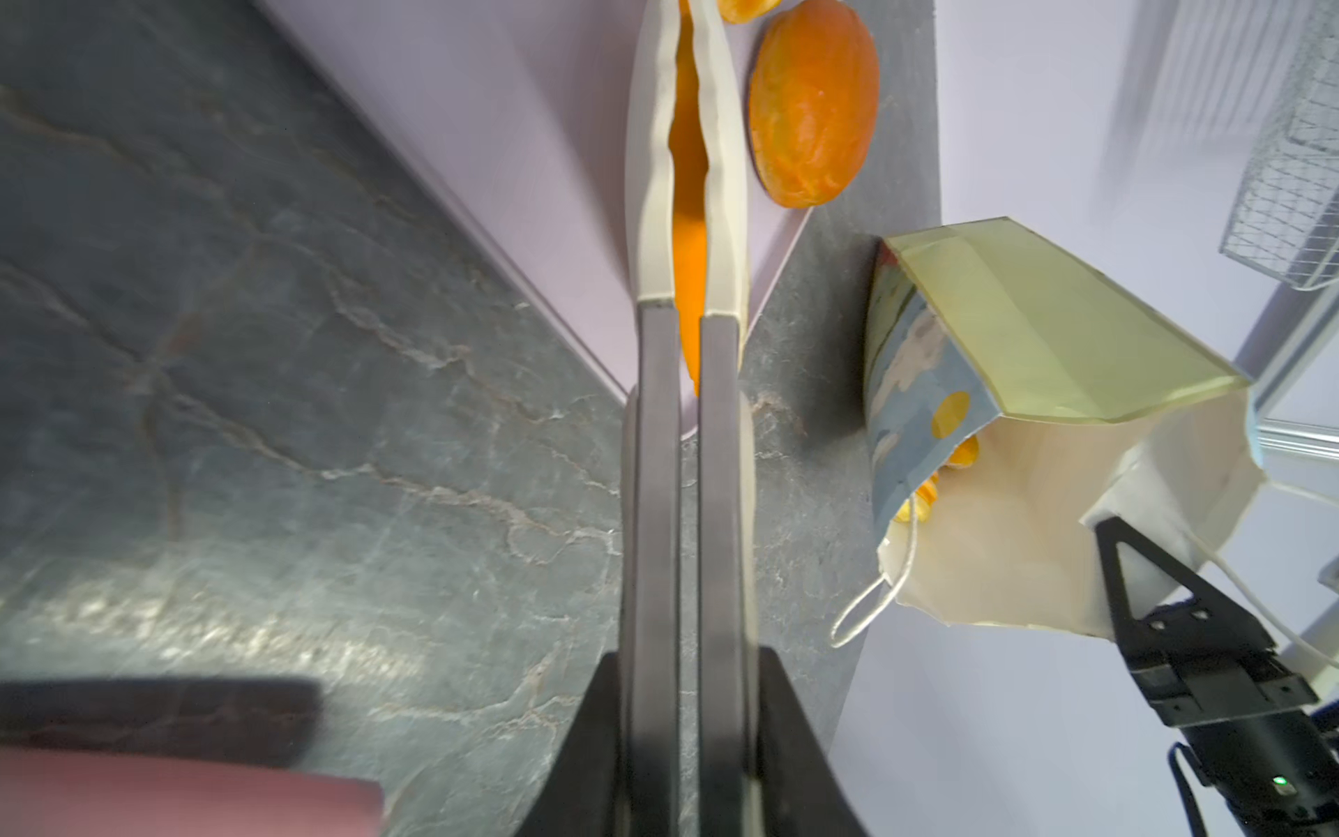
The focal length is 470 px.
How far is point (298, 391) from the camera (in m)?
0.125
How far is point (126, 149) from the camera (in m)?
0.095
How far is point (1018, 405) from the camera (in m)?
0.246
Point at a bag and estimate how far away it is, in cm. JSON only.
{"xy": [1015, 353], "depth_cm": 27.6}
